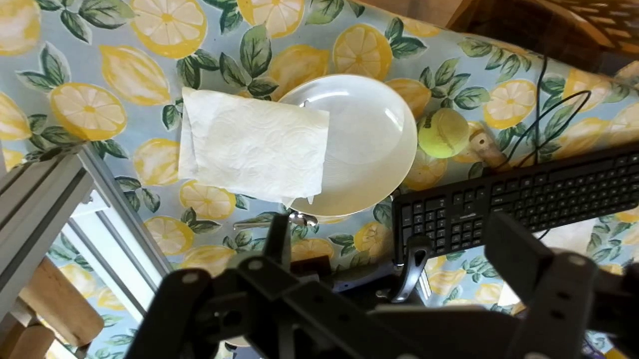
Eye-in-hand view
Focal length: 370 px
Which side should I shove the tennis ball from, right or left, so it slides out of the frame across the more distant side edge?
right
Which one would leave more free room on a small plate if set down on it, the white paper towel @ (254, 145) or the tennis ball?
the tennis ball
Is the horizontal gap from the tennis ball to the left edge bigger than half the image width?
yes
